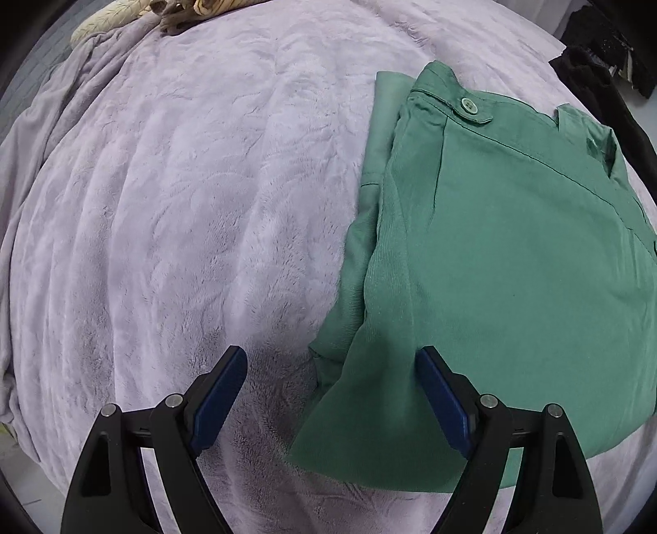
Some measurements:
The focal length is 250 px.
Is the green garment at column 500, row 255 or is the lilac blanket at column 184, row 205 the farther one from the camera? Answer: the lilac blanket
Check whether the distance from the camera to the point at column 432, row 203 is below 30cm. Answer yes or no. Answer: yes
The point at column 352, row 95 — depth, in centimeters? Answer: about 16.2cm
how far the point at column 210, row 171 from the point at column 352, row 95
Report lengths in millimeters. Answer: about 125mm
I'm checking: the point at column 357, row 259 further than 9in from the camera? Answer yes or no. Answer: no
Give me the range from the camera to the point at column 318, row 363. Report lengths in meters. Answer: about 0.124m
